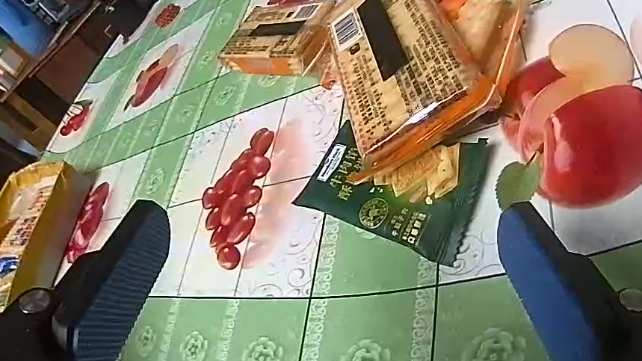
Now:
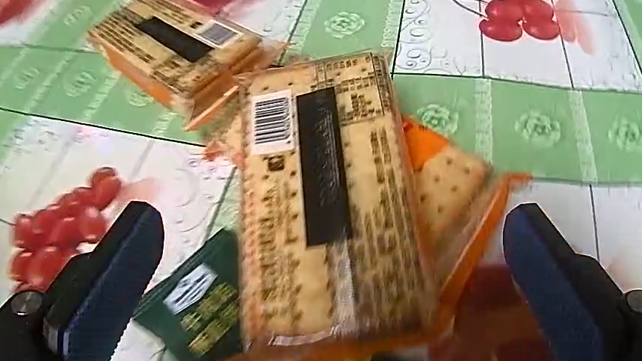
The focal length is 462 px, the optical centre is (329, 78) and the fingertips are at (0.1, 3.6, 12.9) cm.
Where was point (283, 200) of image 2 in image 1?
[363, 65]
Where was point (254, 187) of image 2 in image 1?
[345, 68]
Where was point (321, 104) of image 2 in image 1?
[372, 5]
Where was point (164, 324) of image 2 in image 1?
[319, 194]
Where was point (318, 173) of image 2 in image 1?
[380, 41]
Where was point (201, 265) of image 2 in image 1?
[335, 146]
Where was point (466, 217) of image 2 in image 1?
[500, 35]
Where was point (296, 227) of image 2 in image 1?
[375, 75]
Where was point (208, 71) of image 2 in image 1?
[306, 34]
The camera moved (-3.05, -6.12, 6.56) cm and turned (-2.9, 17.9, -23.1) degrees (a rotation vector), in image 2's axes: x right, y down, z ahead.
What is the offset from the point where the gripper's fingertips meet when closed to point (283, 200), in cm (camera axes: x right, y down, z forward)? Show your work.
Match in image 1: (363, 65)
Lens distortion: small
Corrected for the turn = (363, 65) rotated by (2.9, -17.9, 23.1) degrees = (228, 27)
Shift in y = 27 - 200 = -173 px
Pixels from centre = 27 - 78 = -51 px
Depth = (focal length × move down - pixels from centre × move ahead) / shift = (462 × (-6.12) - (-51) × 6.56) / (-173) = (-2827.44 - (-334.56)) / (-173) = -2492.88 / (-173) = 14.4 cm
Right of the camera = (x - centre x) × depth / focal length = (283 - 329) × 14.4 / 462 = -1.4 cm
Down from the camera = (y - centre y) × depth / focal length = (200 - 78) × 14.4 / 462 = 3.8 cm
From the fingertips = (right, down, depth) - fingertips = (-1.4, 3.8, 14.4) - (0.1, 3.6, 12.9) = (-1.5, 0.2, 1.5) cm
If I closed now, would that point be between the fingertips? maybe
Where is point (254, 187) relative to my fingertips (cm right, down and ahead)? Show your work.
Match in image 1: (345, 68)
Lens distortion: small
Corrected for the turn = (345, 68) rotated by (2.9, -17.9, 23.1) degrees = (209, 22)
Shift in y = 22 - 187 = -165 px
Pixels from centre = 22 - 78 = -56 px
Depth = (focal length × move down - pixels from centre × move ahead) / shift = (462 × (-6.12) - (-56) × 6.56) / (-165) = (-2827.44 - (-367.36)) / (-165) = -2460.08 / (-165) = 14.9 cm
Right of the camera = (x - centre x) × depth / focal length = (254 - 329) × 14.9 / 462 = -2.4 cm
Down from the camera = (y - centre y) × depth / focal length = (187 - 78) × 14.9 / 462 = 3.5 cm
From the fingertips = (right, down, depth) - fingertips = (-2.4, 3.5, 14.9) - (0.1, 3.6, 12.9) = (-2.5, -0.1, 2.0) cm
If I closed now, would that point be between the fingertips? no
